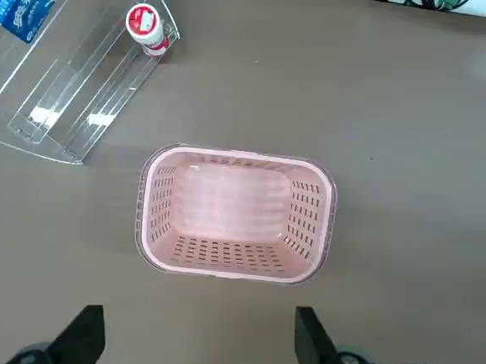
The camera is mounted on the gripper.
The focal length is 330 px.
Input: Move the end effector until it points at the blue packet @ (18,13) — how far in each direction, sideways and vertical (millimetres)?
Output: left: 236 and up: 250
Input: how far forward along the tool axis is the blue packet @ (18,13) relative to the finger tips
I need it in millimetres. Number only.
Output: 260
